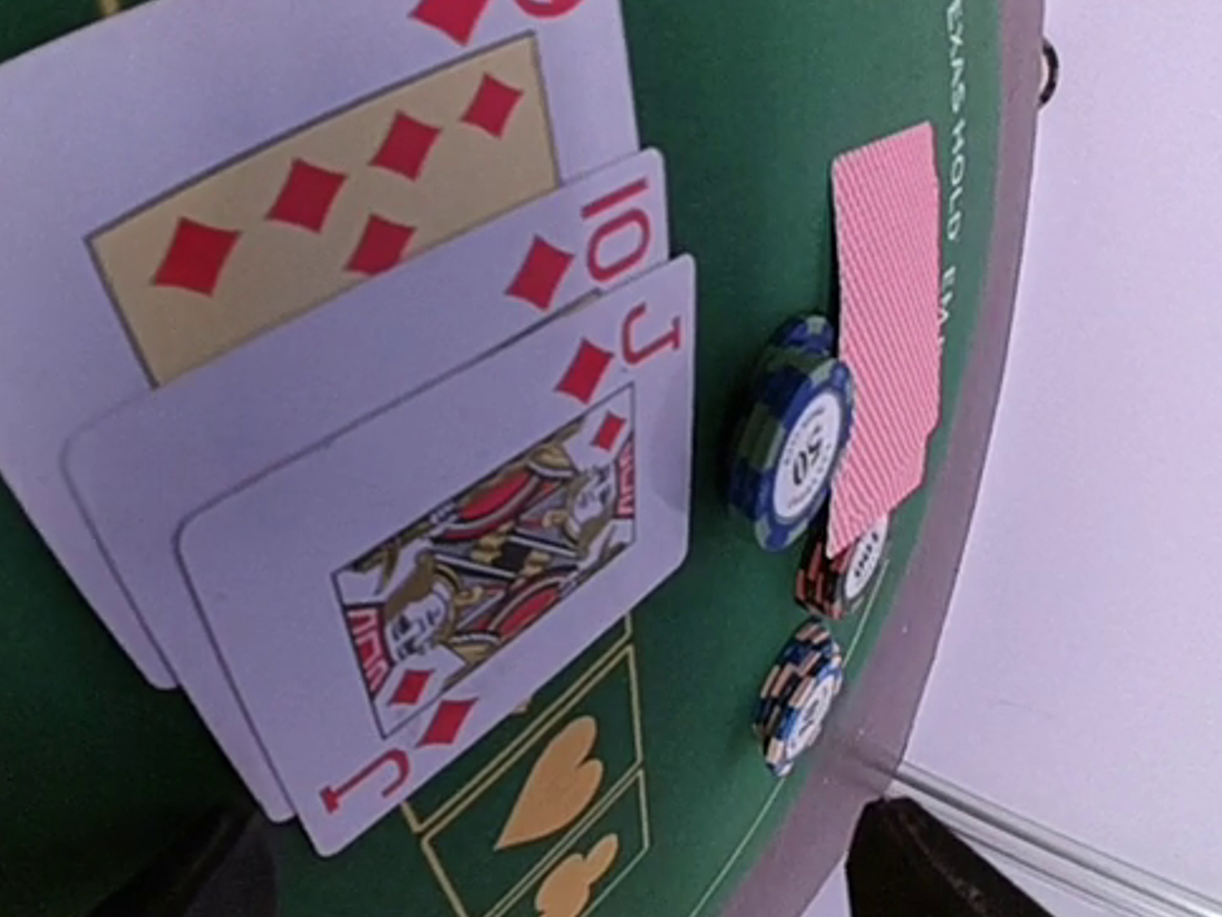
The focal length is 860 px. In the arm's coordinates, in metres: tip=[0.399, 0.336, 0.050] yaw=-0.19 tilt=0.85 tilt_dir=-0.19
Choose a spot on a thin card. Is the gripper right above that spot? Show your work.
Thin card: pixel (81, 217)
Going straight down, the gripper lands at: (390, 735)
Offset right in the picture: about -0.026 m
Offset up in the picture: about 0.076 m
Picture right, in the arm's axes = (cos(yaw), sin(yaw)) = (cos(-0.19), sin(-0.19)) = (0.982, -0.189)
Picture up, in the arm's axes = (-sin(yaw), cos(yaw)) = (0.189, 0.982)
Move = offset right * picture right + offset up * picture up = -0.026 * (0.982, -0.189) + 0.076 * (0.189, 0.982) = (-0.011, 0.080) m
Target = tip + move = (0.399, 0.336) + (-0.011, 0.080) = (0.388, 0.416) m
Length of the move = sqrt((-0.011)^2 + 0.080^2) = 0.081 m
Lined up (within 0.02 m)? 0.081 >= 0.02, so no
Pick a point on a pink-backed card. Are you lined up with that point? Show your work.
Pink-backed card: pixel (883, 182)
Going straight down, the gripper lands at: (390, 735)
Offset right in the picture: about 0.145 m
Offset up in the picture: about 0.057 m
Picture right, in the arm's axes = (cos(yaw), sin(yaw)) = (cos(-0.19), sin(-0.19)) = (0.982, -0.189)
Picture up, in the arm's axes = (-sin(yaw), cos(yaw)) = (0.189, 0.982)
Move = offset right * picture right + offset up * picture up = 0.145 * (0.982, -0.189) + 0.057 * (0.189, 0.982) = (0.153, 0.029) m
Target = tip + move = (0.399, 0.336) + (0.153, 0.029) = (0.552, 0.365) m
Length of the move = sqrt(0.153^2 + 0.029^2) = 0.156 m
Lined up (within 0.02 m)? 0.156 >= 0.02, so no
